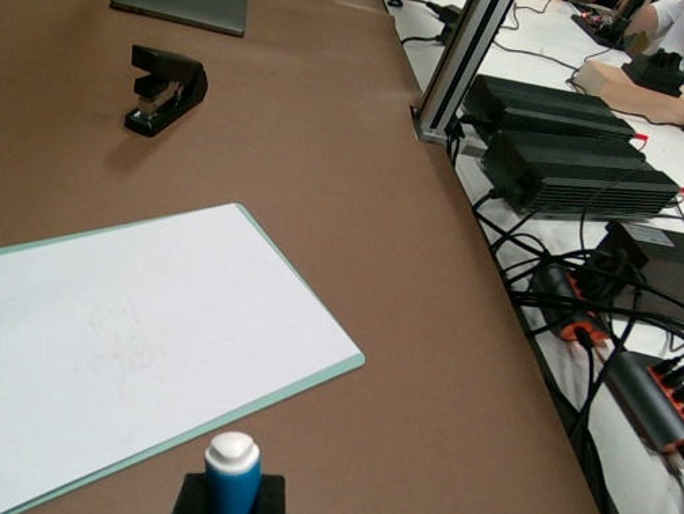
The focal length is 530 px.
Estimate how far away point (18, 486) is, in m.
0.310
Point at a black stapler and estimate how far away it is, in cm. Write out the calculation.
Position in the image: (164, 89)
Edges: (163, 129), (171, 52)
Span in pixels = √((171 - 163)² + (129 - 52)²) = 77 px
Actual span ≈ 8.3 cm
Depth = focal length · actual span / span in pixels = 530 · 8.3 / 77 = 57.1 cm
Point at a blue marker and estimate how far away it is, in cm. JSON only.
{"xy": [233, 513], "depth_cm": 14.1}
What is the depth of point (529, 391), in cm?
46.6
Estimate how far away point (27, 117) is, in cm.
56.4
